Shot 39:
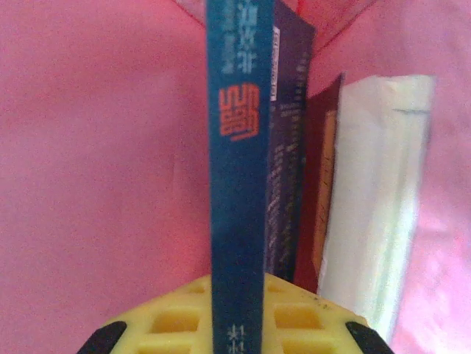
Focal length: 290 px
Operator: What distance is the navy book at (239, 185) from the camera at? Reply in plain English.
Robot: 0.047 m from the camera.
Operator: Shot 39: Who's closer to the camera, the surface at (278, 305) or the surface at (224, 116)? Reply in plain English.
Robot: The surface at (224, 116) is nearer.
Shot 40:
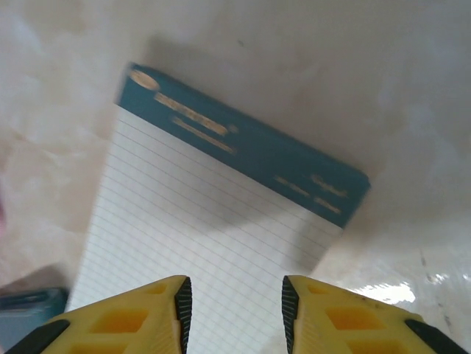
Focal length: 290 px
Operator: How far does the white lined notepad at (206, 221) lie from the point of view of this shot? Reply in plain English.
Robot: 0.125 m or so.
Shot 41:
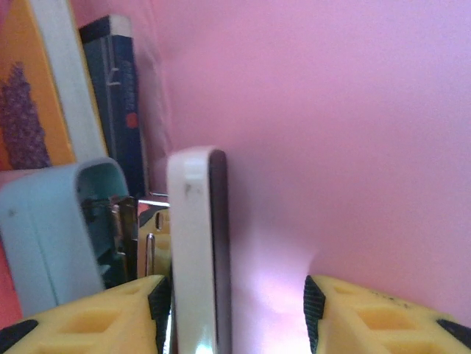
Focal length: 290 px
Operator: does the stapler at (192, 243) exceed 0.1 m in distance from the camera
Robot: No.
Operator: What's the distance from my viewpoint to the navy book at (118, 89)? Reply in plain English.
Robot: Roughly 0.119 m.
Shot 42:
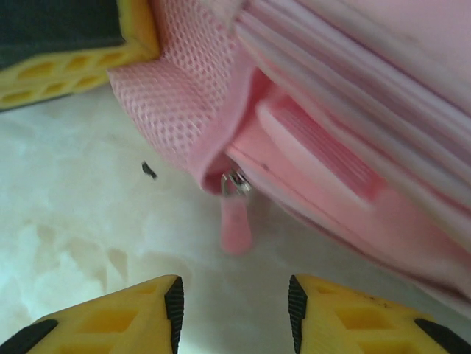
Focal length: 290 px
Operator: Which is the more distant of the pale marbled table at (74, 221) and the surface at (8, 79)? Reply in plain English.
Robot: That would be the pale marbled table at (74, 221).
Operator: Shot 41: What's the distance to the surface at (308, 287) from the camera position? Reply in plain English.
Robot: Roughly 0.087 m.
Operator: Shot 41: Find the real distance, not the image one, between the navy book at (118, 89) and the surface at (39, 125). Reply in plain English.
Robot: Around 0.052 m, point to point.
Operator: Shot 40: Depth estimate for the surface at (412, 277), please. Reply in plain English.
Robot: Estimated at 0.101 m.
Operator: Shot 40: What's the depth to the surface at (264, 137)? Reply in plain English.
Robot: Close to 0.093 m.
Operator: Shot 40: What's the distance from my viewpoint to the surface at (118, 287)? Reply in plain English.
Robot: 0.154 m or so.
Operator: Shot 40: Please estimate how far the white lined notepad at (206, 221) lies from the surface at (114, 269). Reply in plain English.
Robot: roughly 0.065 m
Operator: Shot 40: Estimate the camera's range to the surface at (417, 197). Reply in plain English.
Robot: It's 0.094 m away.
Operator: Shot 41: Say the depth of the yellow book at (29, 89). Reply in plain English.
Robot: Its depth is about 0.138 m.
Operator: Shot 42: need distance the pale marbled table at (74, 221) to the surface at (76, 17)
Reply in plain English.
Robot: They're about 0.092 m apart.
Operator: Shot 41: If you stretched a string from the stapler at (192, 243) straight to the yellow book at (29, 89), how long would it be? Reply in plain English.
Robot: About 0.121 m.
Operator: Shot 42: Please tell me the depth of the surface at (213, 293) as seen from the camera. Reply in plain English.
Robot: I'd say 0.125 m.
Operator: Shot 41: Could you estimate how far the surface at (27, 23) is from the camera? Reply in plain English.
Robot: Close to 0.122 m.
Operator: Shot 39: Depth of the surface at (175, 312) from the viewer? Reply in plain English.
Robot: Depth: 0.069 m.
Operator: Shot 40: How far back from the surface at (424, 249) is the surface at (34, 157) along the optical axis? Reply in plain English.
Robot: The surface at (34, 157) is 0.054 m farther back.
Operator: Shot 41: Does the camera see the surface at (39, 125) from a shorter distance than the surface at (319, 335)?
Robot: No.
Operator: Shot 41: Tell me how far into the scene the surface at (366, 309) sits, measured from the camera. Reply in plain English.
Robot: Looks like 0.070 m.
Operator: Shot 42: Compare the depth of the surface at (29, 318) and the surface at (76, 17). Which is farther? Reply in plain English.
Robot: The surface at (29, 318) is the more distant one.
